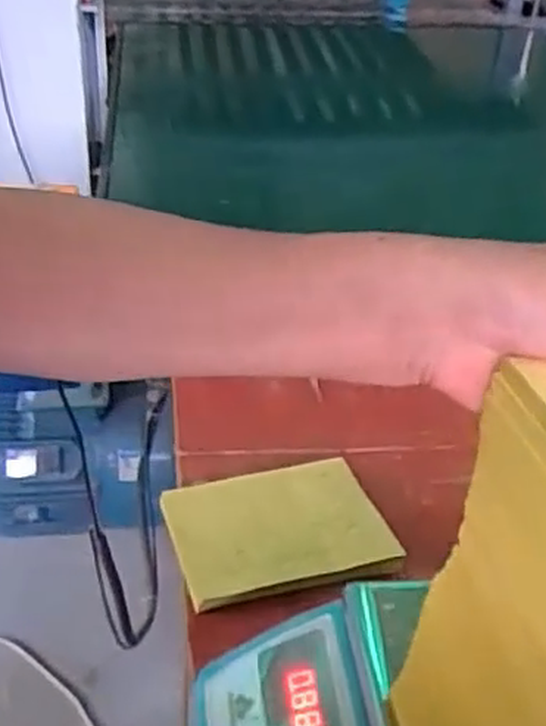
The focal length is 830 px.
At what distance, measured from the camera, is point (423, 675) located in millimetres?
405

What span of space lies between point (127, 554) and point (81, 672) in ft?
0.734

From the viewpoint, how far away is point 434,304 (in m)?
0.322

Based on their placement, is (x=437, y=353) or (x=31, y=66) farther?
(x=31, y=66)

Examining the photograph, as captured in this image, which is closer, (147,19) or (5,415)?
(5,415)

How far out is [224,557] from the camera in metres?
0.623

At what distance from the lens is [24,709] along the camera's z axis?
1.469 metres

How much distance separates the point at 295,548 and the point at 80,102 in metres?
1.237

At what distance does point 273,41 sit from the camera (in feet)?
6.663

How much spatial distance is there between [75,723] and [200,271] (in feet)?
4.311

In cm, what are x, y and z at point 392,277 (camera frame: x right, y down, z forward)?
(4.7, -3.4, 32.9)

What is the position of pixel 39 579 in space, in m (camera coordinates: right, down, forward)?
(-0.447, 0.413, 1.601)

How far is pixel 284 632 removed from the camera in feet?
1.681

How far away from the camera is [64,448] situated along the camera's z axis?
1.428 meters

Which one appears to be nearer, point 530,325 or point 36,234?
point 530,325

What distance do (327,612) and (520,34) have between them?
1.978 meters

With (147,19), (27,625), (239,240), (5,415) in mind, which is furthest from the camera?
(147,19)

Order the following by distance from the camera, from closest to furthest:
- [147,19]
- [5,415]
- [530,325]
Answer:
[530,325], [5,415], [147,19]

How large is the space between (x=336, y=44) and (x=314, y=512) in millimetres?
1670

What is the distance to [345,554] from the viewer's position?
2.052ft

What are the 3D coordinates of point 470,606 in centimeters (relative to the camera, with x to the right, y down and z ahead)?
(8.6, 10.6, 37.7)

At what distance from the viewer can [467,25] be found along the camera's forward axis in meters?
2.080

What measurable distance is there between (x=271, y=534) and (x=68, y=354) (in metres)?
0.318
